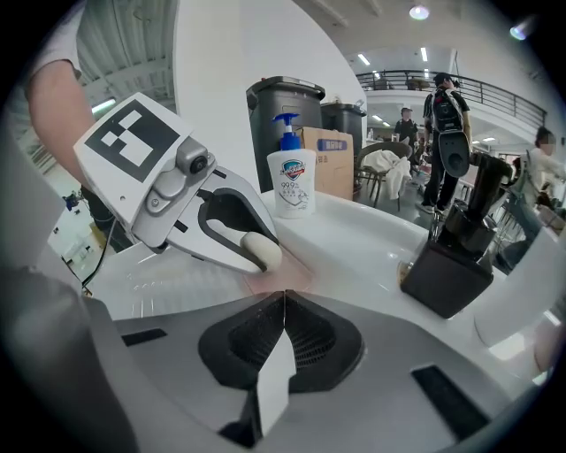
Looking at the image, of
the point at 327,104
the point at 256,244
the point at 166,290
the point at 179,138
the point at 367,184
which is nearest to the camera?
the point at 179,138

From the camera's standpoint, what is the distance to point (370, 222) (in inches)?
7.25

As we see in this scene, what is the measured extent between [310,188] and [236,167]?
0.365 meters

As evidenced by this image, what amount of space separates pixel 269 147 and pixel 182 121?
75.4cm

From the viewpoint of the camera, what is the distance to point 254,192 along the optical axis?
0.516 feet

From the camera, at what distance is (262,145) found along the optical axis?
29.13 inches

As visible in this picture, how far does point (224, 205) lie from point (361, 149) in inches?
63.19

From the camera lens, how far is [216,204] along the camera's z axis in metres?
0.147

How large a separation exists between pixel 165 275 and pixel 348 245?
0.302 metres

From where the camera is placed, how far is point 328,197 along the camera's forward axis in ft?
0.809

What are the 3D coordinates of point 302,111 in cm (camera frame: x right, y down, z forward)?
(12.9, -75.1, 71.5)

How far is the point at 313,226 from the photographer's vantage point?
218 mm

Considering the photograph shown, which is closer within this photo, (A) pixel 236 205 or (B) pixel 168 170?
(B) pixel 168 170

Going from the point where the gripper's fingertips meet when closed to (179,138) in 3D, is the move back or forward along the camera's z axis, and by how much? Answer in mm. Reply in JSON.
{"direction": "back", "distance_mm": 26}

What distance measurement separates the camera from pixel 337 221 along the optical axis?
219 mm

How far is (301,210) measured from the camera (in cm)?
23.5

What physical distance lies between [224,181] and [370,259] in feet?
0.656

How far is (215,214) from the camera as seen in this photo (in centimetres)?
16.6

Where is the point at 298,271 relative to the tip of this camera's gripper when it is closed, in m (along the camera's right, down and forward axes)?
(0.030, 0.015, 0.087)

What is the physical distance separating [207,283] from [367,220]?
26.6 centimetres

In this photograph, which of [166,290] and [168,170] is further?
[166,290]

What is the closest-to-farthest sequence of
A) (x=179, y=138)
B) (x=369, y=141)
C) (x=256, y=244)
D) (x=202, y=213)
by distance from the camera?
(x=179, y=138), (x=202, y=213), (x=256, y=244), (x=369, y=141)

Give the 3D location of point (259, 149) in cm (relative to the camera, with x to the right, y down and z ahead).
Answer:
(-14.6, -47.3, 75.5)

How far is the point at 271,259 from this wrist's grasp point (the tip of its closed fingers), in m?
0.040

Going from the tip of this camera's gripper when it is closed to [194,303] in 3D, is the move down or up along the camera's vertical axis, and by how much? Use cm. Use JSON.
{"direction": "down", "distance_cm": 5.9}

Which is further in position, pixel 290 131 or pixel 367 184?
pixel 367 184

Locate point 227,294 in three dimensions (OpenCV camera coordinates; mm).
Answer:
(-79, 98, 170)
